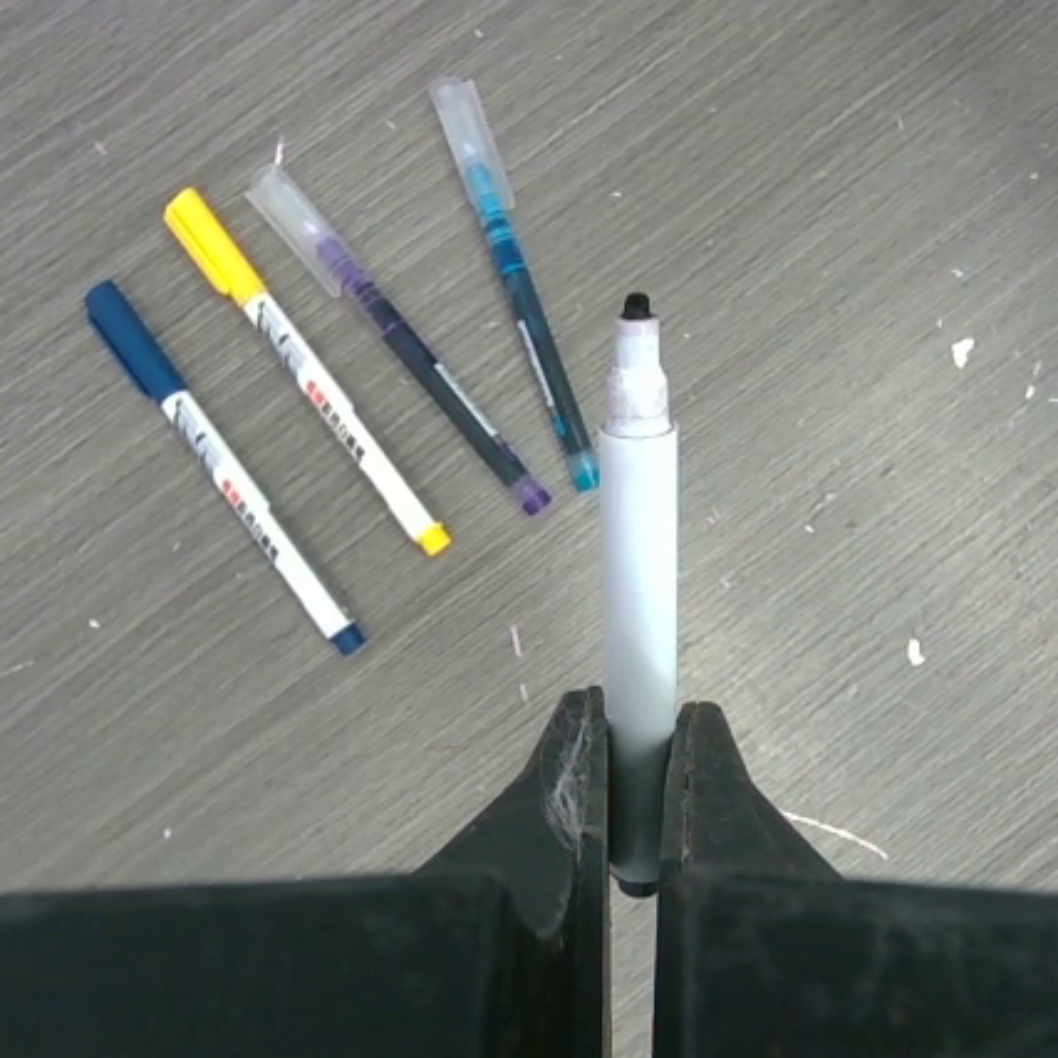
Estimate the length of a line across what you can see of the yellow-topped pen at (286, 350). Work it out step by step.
True span ≈ 13.9 cm
Opposite edges: (175, 199), (435, 553)
Apparent span = sqrt((435 - 175)^2 + (553 - 199)^2) = 439 px
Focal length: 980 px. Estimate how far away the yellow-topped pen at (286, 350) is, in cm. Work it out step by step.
Depth = focal length * true span / apparent span = 980 * 13.9 / 439 = 31.0 cm
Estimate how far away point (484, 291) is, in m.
0.324
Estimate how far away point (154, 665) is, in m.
0.317
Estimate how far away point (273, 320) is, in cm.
31.0
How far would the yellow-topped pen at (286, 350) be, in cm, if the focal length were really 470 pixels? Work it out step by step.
Depth = focal length * true span / apparent span = 470 * 13.9 / 439 = 14.9 cm
